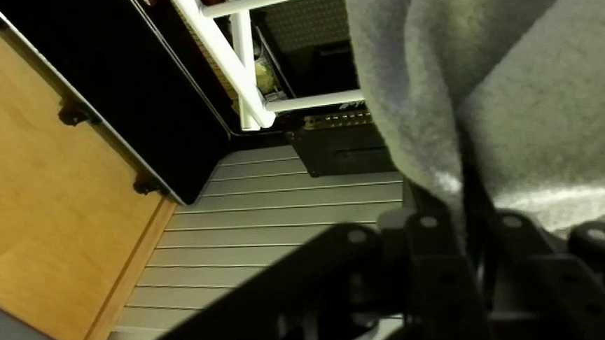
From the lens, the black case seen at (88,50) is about 5.2 ft away.
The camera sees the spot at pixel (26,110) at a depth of 5.1 ft.
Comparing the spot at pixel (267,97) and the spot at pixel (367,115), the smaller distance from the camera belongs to the spot at pixel (367,115).
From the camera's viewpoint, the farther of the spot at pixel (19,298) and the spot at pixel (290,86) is the spot at pixel (290,86).
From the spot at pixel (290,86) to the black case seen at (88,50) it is 2.1 ft.
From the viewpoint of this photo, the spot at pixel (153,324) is 5.3 ft away.
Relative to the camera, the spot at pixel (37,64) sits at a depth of 5.2 ft.
